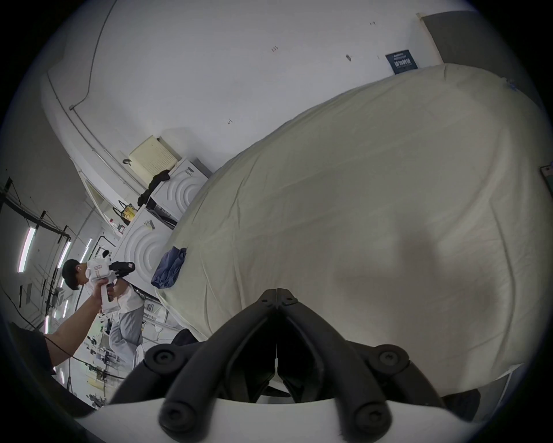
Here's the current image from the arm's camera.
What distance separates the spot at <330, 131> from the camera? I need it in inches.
About 17.0 inches
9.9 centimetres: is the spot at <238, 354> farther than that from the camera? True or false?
False
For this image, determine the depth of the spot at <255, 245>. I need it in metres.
About 0.330 metres
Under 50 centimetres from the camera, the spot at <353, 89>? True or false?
False
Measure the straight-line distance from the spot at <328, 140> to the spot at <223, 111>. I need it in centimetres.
About 107.6 centimetres
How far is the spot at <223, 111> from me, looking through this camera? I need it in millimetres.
About 1058 millimetres
